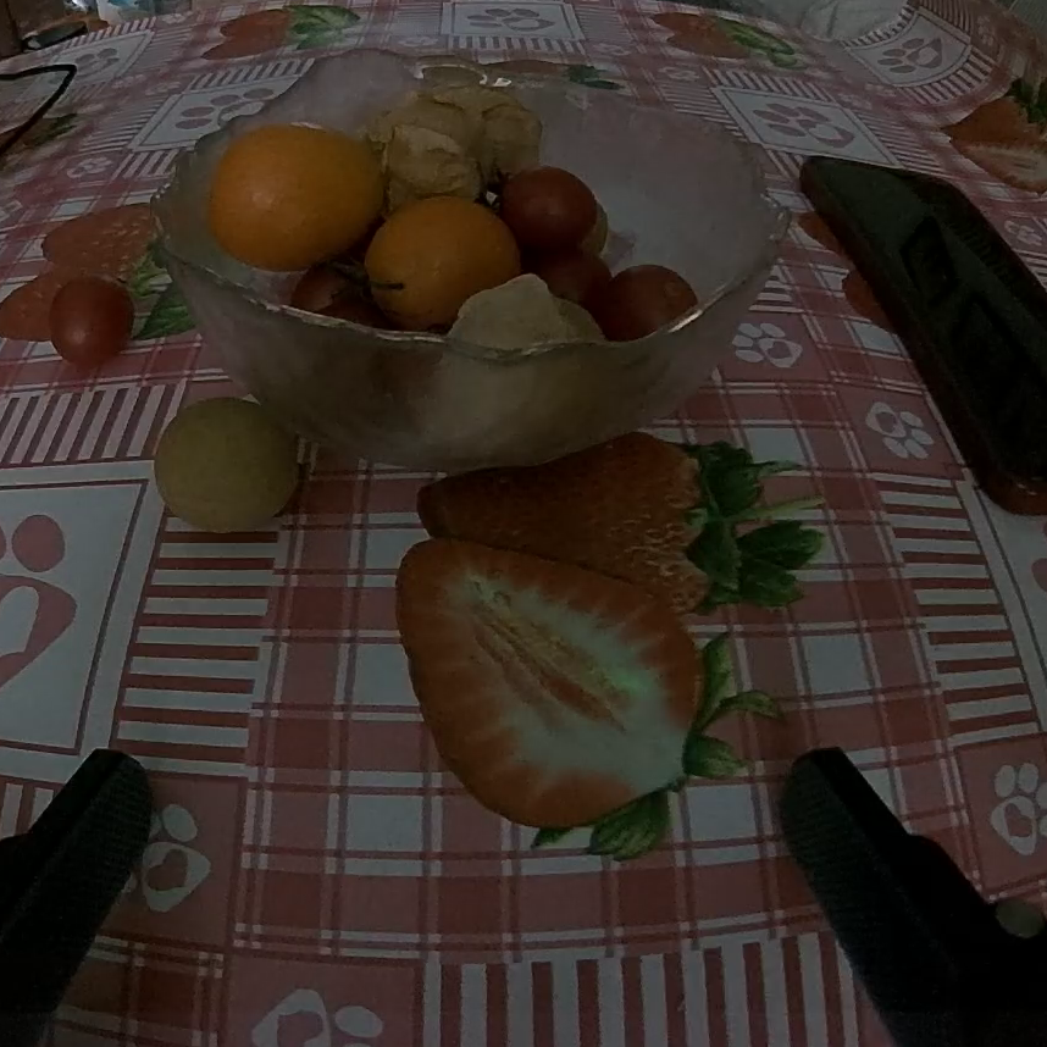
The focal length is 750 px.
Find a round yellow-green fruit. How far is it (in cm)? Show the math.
Location: (227, 465)
Endpoints: (226, 398), (226, 531)
Size in pixels = 531 - 398 = 133 px
Physical size ~ 2.3 cm
Depth = focal length * physical size / size in pixels = 750 * 2.3 / 133 = 13.0 cm
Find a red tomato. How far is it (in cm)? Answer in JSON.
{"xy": [92, 316], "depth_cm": 15.8}
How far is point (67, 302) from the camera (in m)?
0.157
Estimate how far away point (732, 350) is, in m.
0.170
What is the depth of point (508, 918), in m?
0.098
